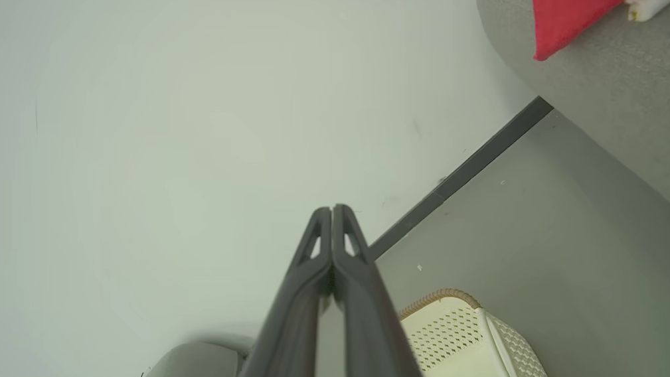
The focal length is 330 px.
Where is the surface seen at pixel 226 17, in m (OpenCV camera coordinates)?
(-0.167, -0.264, 0.503)

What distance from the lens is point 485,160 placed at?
2.289 feet

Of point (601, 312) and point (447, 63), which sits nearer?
point (601, 312)

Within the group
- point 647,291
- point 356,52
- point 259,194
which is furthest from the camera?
point 259,194

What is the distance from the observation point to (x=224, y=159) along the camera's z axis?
67.3cm

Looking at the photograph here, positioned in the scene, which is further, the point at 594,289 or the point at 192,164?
the point at 192,164

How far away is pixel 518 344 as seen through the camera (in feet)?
1.191

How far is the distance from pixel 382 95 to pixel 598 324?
1.507 feet

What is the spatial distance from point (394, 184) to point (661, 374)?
50.4 cm

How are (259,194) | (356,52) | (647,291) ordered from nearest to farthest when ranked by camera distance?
1. (647,291)
2. (356,52)
3. (259,194)

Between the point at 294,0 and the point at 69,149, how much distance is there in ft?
1.582

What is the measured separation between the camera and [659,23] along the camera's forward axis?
0.592 ft

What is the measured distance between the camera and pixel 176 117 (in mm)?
599

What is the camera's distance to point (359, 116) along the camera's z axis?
62.9cm

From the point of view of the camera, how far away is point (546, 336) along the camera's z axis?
0.457m

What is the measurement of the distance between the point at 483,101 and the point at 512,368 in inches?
18.16

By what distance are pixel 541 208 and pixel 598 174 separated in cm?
9.1

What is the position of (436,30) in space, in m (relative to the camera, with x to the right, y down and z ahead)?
(0.159, -0.248, 0.532)

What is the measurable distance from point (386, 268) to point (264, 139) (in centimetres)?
44.4

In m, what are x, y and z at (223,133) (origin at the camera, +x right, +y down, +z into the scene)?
(-0.220, -0.109, 0.640)

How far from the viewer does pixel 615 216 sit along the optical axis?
455mm

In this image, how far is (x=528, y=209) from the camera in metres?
0.572

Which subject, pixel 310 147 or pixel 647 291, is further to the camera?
pixel 310 147
